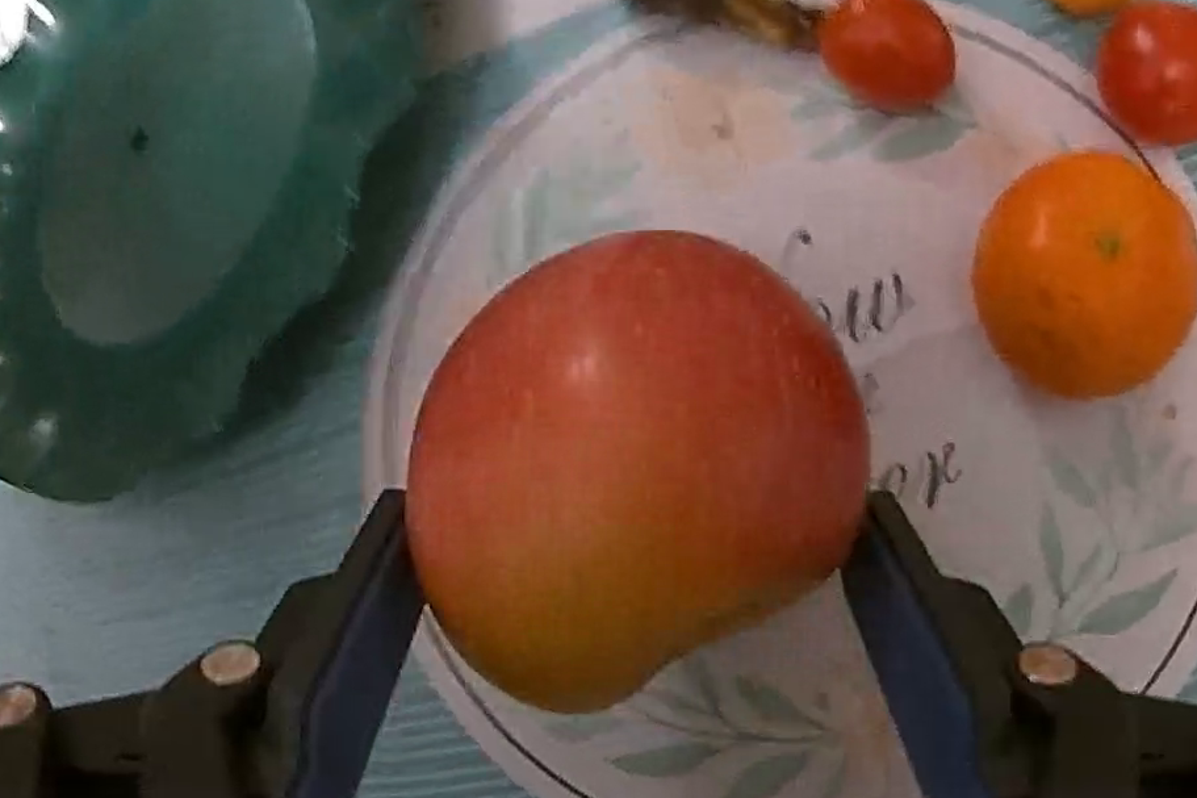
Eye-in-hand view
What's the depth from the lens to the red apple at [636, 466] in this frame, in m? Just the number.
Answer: 0.081
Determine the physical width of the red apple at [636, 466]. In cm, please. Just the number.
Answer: 5.8
